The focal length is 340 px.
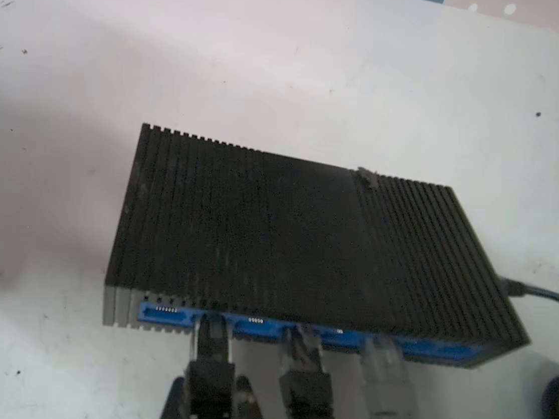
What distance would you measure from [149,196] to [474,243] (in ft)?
0.42

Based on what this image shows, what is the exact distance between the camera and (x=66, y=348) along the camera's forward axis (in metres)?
0.13

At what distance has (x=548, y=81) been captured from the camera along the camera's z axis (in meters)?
0.28

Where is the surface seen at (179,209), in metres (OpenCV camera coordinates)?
(-0.035, 0.000, 0.113)

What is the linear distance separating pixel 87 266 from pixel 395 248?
13.5 centimetres

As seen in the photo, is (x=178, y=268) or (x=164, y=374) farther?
(x=164, y=374)

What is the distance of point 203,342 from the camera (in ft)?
0.32

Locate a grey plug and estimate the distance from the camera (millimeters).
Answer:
(389, 399), 111 millimeters

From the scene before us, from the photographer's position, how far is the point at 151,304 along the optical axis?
9.5cm

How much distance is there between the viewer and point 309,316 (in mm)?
107

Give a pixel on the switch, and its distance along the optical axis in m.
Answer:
[299,238], 0.125 m

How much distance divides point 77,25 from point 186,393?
318 millimetres

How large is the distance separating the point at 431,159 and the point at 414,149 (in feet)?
0.04

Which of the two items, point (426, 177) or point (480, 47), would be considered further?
point (480, 47)

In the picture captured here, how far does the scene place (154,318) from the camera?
100 millimetres

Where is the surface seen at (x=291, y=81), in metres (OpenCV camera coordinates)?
(0.007, -0.088, 0.254)

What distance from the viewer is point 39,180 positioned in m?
0.17

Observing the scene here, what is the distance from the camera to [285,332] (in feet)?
0.36

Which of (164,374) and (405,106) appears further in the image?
(405,106)

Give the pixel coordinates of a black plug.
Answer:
[210,404]
